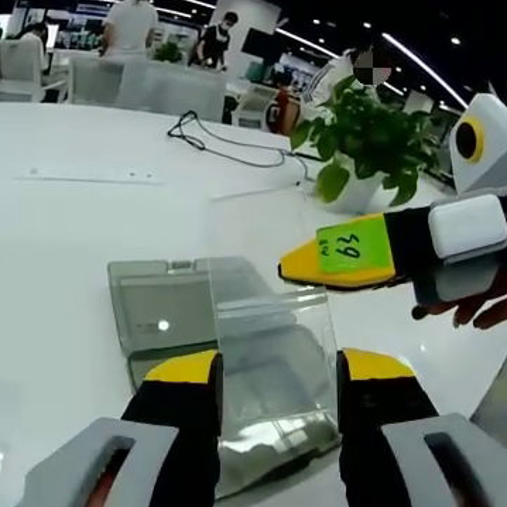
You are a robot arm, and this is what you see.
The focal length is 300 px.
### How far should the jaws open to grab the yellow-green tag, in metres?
0.020

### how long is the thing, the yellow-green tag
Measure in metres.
0.029

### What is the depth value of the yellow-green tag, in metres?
0.116

